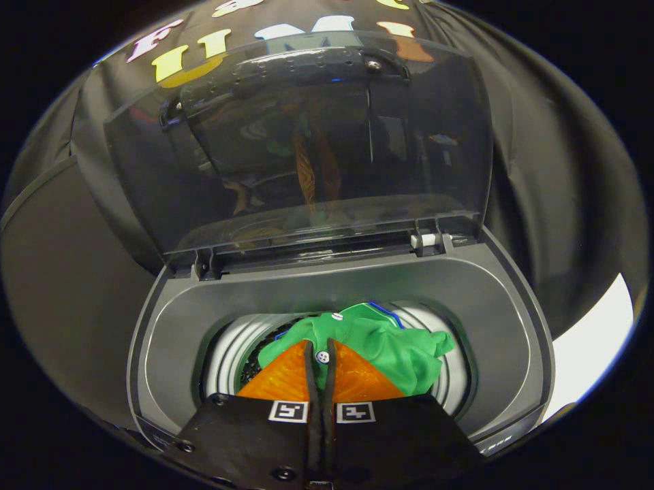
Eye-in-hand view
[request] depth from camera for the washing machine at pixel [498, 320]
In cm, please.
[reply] ~13.5 cm.
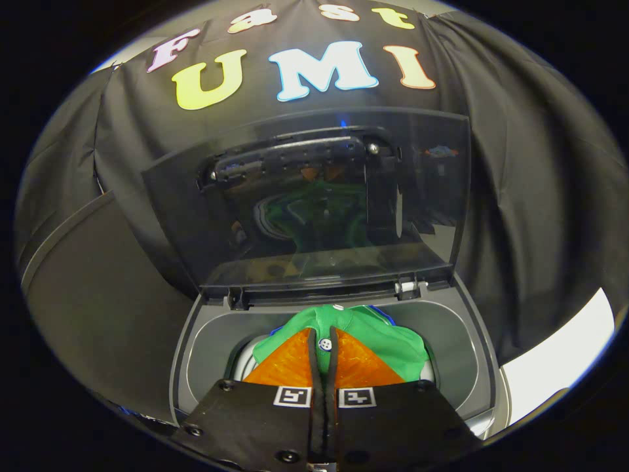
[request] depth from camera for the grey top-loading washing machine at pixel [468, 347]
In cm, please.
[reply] ~14.6 cm.
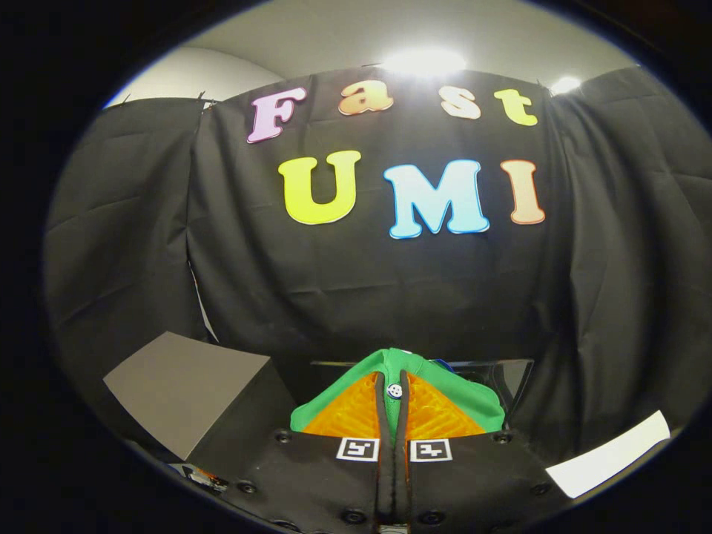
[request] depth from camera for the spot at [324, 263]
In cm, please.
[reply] ~89.5 cm.
